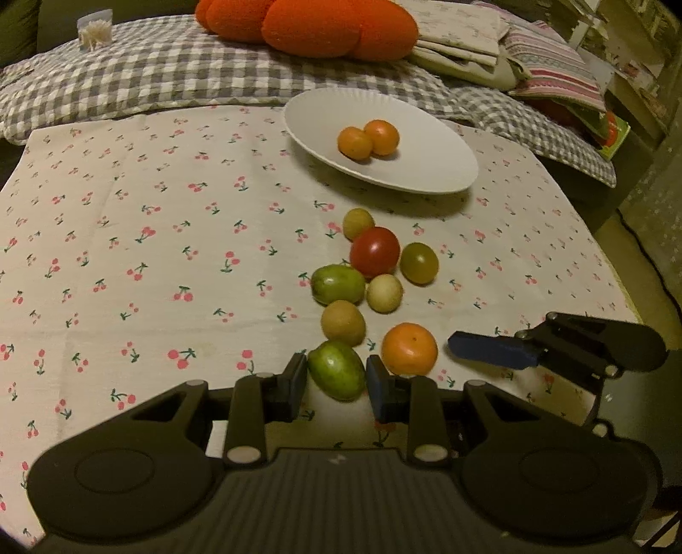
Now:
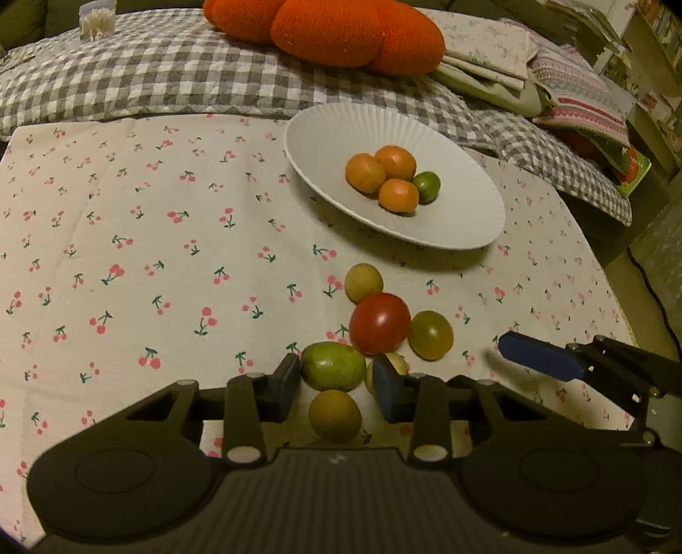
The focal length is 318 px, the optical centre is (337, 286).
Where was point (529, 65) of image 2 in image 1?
[501, 42]
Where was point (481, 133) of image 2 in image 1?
[457, 106]
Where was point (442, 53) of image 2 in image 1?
[416, 38]
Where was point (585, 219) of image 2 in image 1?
[566, 181]
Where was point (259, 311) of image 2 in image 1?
[274, 250]
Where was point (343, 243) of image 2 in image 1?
[339, 198]
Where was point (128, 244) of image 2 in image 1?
[157, 211]
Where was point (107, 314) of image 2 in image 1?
[142, 265]
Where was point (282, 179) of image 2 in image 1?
[283, 153]
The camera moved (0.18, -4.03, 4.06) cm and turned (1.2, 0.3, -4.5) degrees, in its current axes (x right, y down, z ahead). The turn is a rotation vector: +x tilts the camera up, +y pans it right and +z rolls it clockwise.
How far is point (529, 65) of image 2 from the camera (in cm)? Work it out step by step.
Match in image 1: (501, 42)
Lens distortion: too large to triangulate
Estimated depth: about 48.9 cm
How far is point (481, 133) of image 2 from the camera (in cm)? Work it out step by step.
Match in image 1: (457, 106)
Lens distortion: too large to triangulate
Estimated depth: about 39.0 cm
